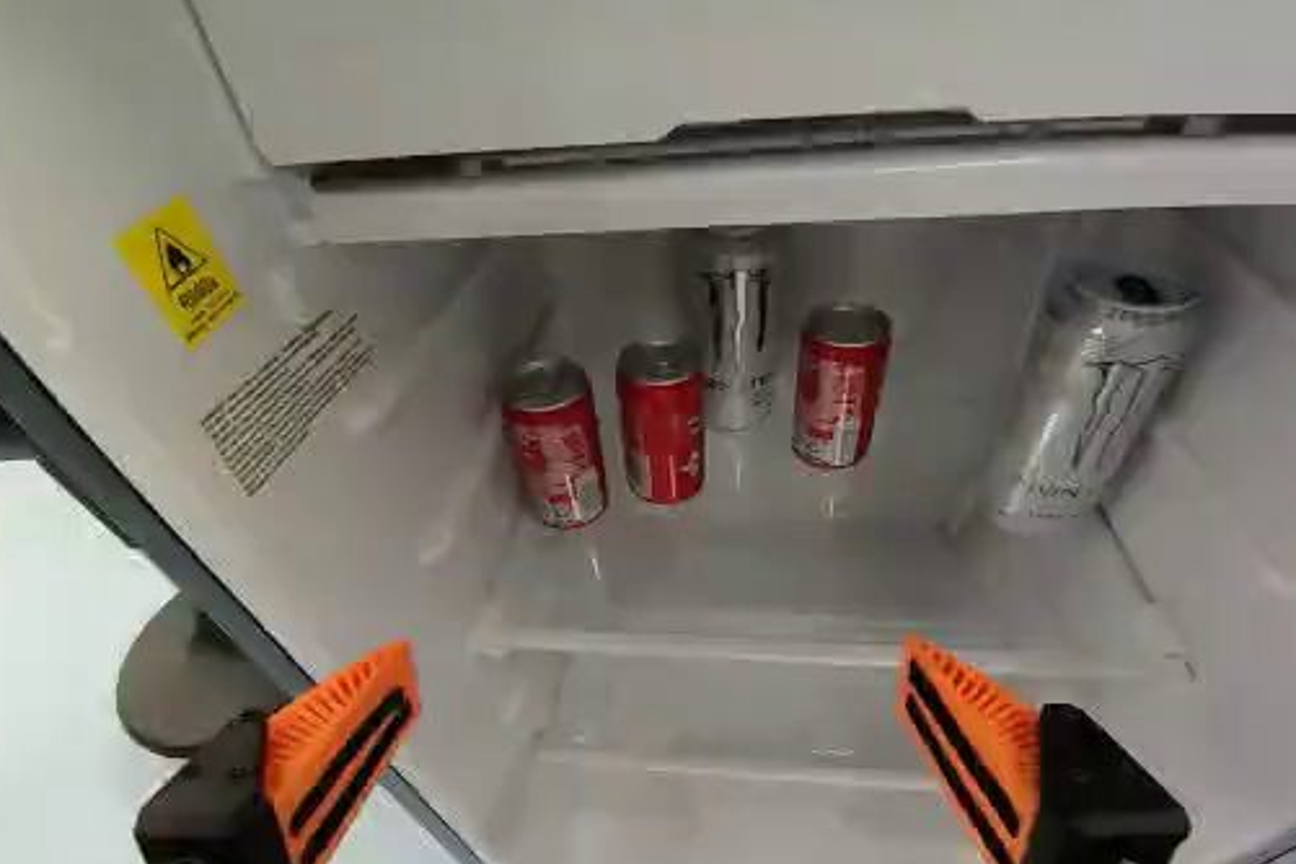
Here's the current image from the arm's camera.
Q: Give the position of the yellow warning sign in the camera frame (x right, y down, z forward), in centimetres.
A: (-13.5, -7.3, 17.7)
